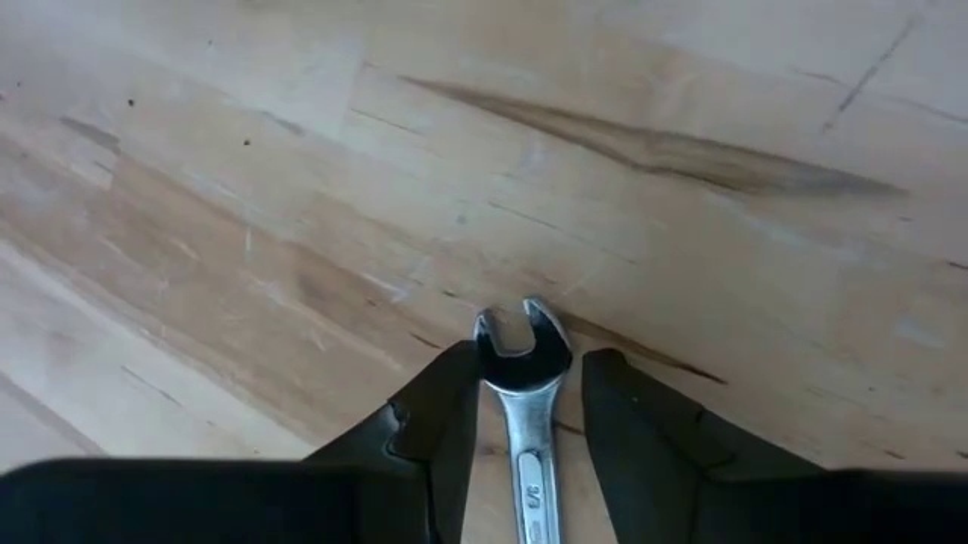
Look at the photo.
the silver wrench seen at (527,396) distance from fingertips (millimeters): 10
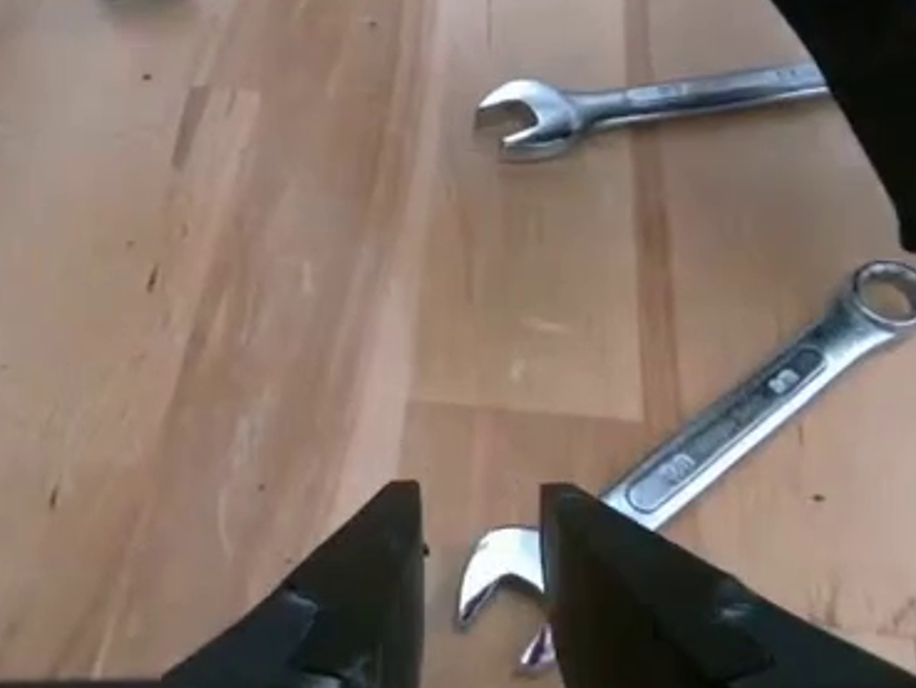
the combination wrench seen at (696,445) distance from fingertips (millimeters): 55
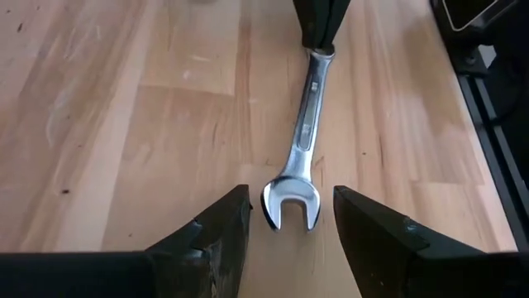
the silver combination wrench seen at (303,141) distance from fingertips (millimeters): 28
